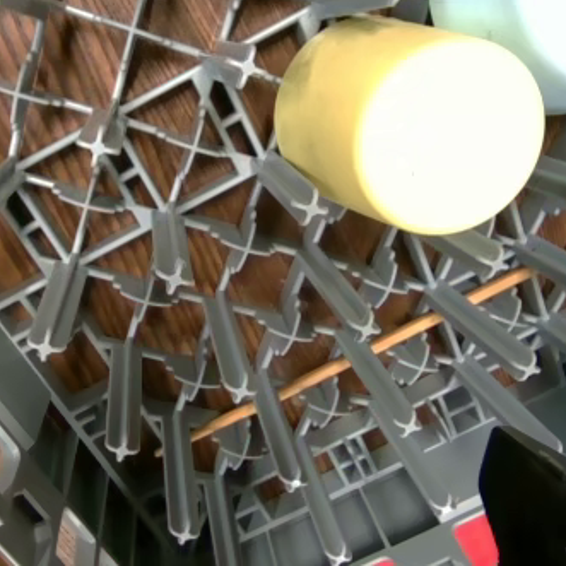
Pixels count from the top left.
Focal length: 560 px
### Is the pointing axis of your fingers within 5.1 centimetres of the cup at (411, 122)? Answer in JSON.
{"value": false}

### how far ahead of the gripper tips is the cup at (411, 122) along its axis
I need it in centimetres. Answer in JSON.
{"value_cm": 8.5}

